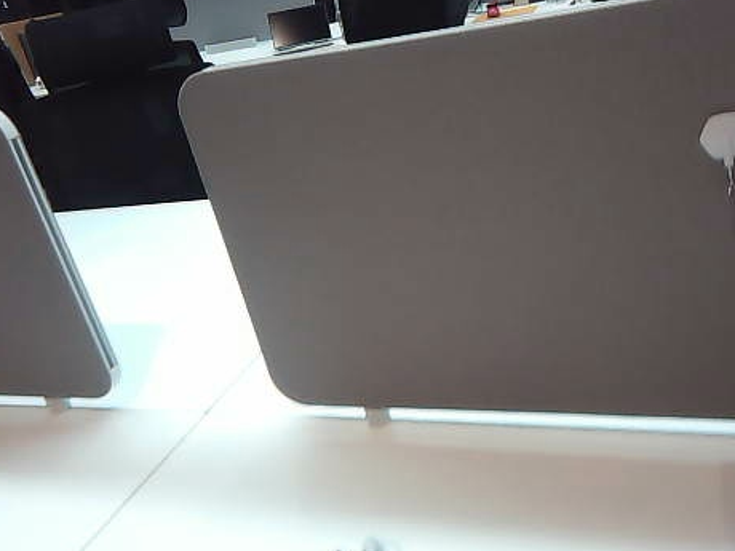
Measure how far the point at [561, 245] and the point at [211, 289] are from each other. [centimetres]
68.9 centimetres
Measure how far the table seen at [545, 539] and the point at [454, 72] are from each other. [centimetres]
34.1 centimetres
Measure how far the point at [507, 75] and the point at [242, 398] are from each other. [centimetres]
47.0 centimetres
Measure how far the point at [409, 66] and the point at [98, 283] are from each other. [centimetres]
88.2 centimetres
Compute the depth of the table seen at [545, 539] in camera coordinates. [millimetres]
521 millimetres
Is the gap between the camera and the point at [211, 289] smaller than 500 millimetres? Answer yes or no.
no
